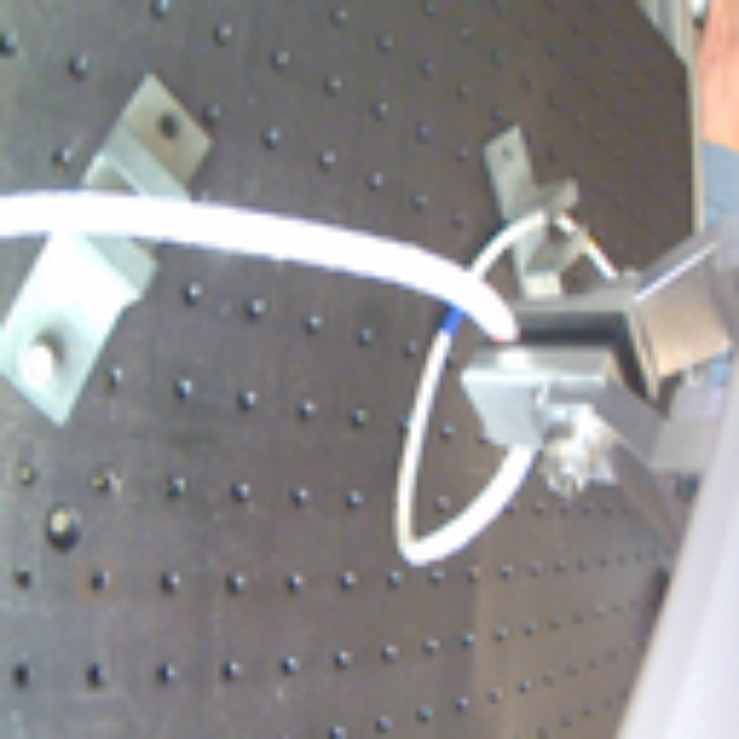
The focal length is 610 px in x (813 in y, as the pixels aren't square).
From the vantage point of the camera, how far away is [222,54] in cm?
20.6

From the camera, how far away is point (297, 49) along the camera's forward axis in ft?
0.740

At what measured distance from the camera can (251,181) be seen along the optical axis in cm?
21.4

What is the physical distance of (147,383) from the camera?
190 millimetres

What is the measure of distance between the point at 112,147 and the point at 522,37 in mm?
237

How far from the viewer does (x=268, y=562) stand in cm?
21.7

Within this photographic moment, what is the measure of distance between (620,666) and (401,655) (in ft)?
0.668

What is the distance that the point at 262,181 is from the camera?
217mm

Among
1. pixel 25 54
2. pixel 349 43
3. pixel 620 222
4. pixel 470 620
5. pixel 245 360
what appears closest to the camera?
pixel 25 54

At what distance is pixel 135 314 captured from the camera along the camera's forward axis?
18.8cm

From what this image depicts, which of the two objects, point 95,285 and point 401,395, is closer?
point 95,285

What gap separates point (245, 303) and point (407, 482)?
8.6 cm

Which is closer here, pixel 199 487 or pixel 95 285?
pixel 95 285

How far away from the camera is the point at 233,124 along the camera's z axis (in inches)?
8.24

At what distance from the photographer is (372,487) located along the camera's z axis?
24.6 centimetres

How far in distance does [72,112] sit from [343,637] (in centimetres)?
17.6

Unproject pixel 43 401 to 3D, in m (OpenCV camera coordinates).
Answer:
(-0.096, 0.006, 0.167)

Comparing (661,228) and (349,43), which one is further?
(661,228)

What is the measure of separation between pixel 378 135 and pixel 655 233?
0.253 metres

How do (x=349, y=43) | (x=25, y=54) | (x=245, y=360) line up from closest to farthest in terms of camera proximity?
1. (x=25, y=54)
2. (x=245, y=360)
3. (x=349, y=43)

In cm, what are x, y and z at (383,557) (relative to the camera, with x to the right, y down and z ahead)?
(0.7, 5.7, 24.9)

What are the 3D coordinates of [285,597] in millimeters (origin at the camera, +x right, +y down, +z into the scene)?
(-30, 62, 221)

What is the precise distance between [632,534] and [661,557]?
46mm
